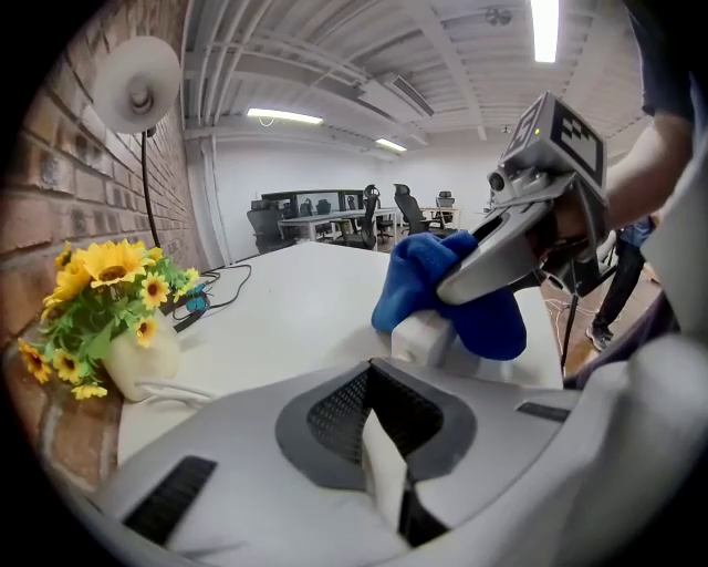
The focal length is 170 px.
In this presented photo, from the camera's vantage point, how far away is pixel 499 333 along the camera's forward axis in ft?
0.358

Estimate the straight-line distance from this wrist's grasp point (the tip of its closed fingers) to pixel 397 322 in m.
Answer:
0.036

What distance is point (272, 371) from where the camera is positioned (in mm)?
143

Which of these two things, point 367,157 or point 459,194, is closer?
point 459,194

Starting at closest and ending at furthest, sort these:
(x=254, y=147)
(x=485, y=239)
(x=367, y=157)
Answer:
(x=485, y=239)
(x=254, y=147)
(x=367, y=157)

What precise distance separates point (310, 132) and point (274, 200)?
1713 mm

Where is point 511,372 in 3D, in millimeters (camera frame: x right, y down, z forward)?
(139, 93, 119)

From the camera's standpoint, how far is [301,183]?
11.268 feet

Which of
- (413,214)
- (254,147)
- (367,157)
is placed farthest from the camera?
(367,157)

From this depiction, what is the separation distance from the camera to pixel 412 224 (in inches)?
77.57

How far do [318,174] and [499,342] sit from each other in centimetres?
460.1

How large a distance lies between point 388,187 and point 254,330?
5.783m

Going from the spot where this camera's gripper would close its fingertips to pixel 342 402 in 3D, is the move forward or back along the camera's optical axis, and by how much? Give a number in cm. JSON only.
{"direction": "back", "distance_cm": 3.8}

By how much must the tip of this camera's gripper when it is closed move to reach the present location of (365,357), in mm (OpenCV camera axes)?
(-11, 28, 51)

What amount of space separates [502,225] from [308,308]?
25.5 cm

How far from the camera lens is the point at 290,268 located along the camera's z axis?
1.370ft

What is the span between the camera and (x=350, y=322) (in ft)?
0.699

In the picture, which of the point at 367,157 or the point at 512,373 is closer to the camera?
the point at 512,373

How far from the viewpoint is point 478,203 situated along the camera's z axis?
364.4 centimetres

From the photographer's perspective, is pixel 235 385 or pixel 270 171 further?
pixel 270 171

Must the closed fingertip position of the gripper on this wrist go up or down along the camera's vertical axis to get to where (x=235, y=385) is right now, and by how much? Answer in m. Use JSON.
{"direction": "down", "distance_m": 0.054}

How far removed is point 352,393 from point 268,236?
9.766 feet

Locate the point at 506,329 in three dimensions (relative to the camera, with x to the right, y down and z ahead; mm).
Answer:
(109, 41, 107)

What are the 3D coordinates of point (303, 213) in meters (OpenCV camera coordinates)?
(-1.546, -1.536, 3.711)

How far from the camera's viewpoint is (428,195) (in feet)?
14.369

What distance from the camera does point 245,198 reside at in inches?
104.31

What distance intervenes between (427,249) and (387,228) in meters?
4.014
